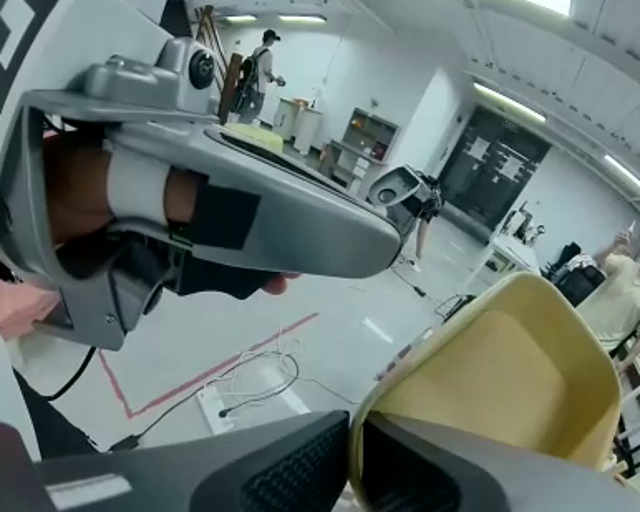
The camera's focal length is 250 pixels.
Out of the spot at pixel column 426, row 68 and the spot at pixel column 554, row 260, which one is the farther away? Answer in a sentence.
My answer is the spot at pixel column 554, row 260.
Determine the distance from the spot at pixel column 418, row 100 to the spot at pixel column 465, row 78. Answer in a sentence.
I get 1.4m.
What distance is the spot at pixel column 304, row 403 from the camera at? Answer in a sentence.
It's 1.1m away.
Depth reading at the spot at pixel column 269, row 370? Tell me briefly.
About 1.2m.
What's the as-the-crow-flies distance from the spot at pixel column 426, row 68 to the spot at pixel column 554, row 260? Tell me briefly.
Looks like 4.4m.
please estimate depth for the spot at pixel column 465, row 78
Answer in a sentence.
It's roughly 3.5m from the lens.
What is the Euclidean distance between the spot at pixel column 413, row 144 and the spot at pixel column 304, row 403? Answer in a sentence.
My estimate is 4.1m.
